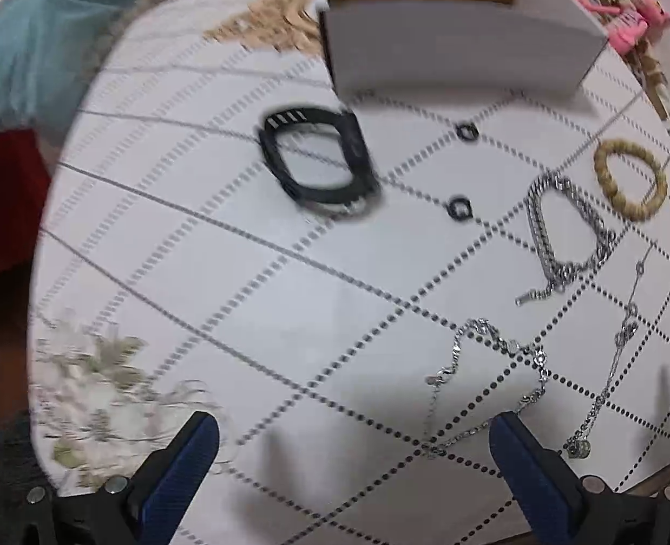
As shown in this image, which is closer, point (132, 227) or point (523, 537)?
point (523, 537)

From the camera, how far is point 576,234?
6.04 inches

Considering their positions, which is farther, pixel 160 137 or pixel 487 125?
pixel 160 137

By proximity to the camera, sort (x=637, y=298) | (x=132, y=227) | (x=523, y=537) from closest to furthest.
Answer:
(x=523, y=537) → (x=637, y=298) → (x=132, y=227)

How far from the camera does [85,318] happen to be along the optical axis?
0.573ft

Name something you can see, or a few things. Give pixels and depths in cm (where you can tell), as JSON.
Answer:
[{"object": "black band", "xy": [320, 164]}, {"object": "long thin necklace", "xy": [616, 350]}, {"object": "wooden bead bracelet", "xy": [629, 180]}, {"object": "thin silver chain", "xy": [485, 378]}, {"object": "silver chain bracelet", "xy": [567, 231]}, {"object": "open white cardboard box", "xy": [459, 45], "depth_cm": 15.1}]

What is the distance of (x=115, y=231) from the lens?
7.39 inches

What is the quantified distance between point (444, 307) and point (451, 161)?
8.3 cm

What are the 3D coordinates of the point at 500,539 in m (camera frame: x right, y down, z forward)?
(0.087, 0.137, 0.115)

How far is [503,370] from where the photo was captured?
14.0 cm

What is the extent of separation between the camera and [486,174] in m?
0.168

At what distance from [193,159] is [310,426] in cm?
17.4

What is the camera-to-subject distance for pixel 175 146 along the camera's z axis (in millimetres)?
199

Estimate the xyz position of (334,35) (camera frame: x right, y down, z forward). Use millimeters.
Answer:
(-2, -128, 145)

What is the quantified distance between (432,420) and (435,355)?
3.1cm

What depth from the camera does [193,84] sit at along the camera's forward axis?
0.217 meters

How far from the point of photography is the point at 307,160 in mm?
182

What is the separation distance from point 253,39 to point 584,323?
12.35 inches
